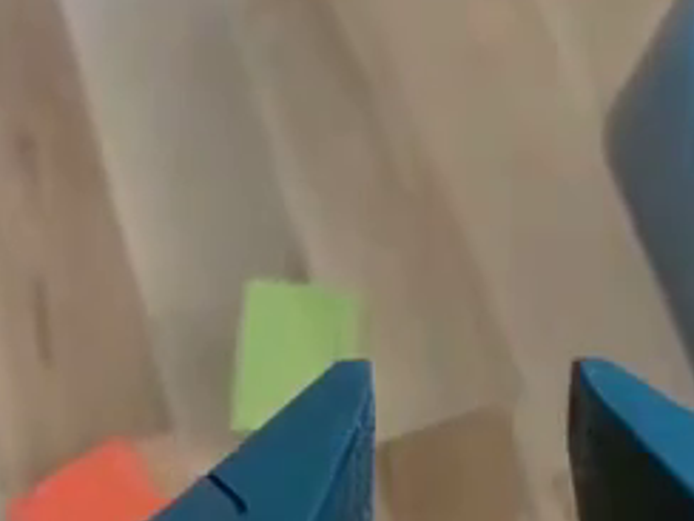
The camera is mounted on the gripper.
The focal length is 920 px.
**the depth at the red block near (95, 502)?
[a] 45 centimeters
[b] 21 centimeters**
b

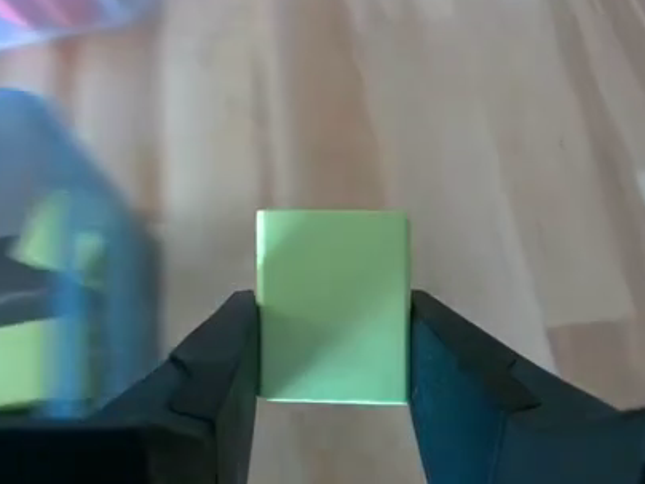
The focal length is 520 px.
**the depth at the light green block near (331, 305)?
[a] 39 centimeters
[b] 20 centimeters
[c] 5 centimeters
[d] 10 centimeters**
d

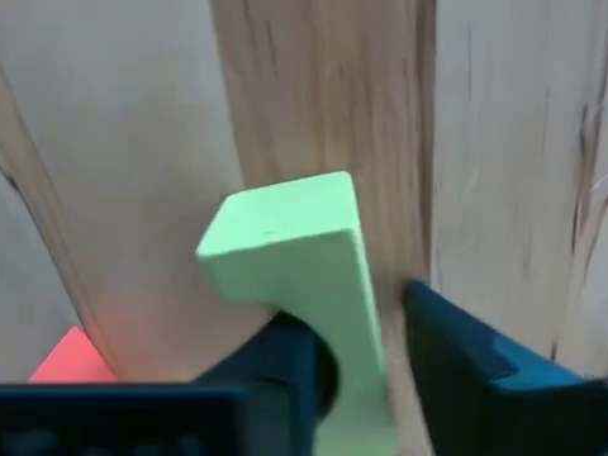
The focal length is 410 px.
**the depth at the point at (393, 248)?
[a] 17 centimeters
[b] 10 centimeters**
b

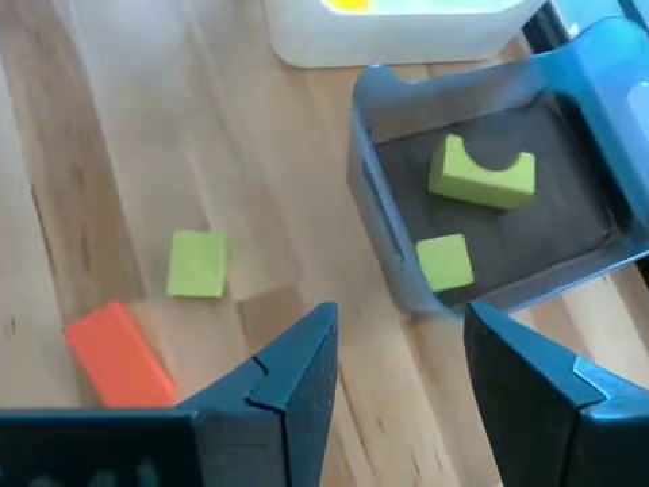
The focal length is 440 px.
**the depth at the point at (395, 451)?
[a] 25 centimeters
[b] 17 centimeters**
a

